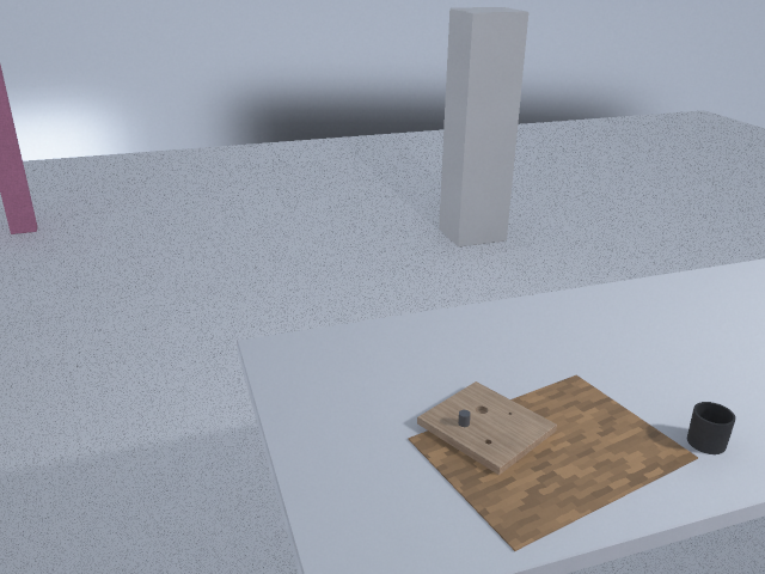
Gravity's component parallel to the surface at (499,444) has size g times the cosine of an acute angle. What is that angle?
About 90 deg.
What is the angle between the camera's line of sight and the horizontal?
About 27 deg.
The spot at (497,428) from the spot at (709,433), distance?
About 258 millimeters.
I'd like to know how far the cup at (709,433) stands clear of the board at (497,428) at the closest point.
About 167 millimeters.
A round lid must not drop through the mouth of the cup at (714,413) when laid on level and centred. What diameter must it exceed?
About 43 millimeters.
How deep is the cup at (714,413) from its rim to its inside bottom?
About 42 millimeters.
